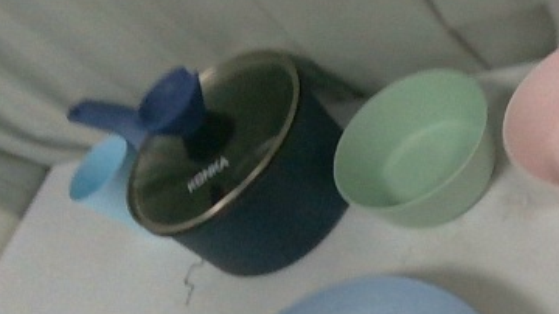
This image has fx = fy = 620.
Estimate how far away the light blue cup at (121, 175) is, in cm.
56.9
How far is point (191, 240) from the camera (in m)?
0.433
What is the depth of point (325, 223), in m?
0.470
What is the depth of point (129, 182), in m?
0.477
